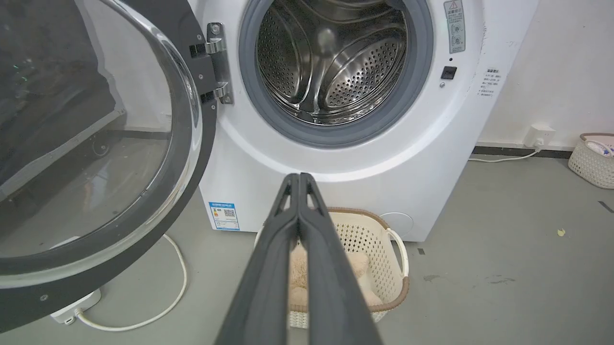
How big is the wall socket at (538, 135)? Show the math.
Actual size ~ 11.0 cm
Edges: (533, 147), (545, 124)
Size in pixels = sqrt((545 - 533)**2 + (147 - 124)**2) = 26 px
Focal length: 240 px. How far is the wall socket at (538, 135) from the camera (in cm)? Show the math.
Distance from the camera = focal length * actual size / size in pixels = 240 * 11.0 / 26 = 101.5 cm
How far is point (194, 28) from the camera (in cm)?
35.3
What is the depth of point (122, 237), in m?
0.266
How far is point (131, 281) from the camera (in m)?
0.582
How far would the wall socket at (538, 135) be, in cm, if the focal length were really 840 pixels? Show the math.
Distance from the camera = focal length * actual size / size in pixels = 840 * 11.0 / 26 = 355.4 cm
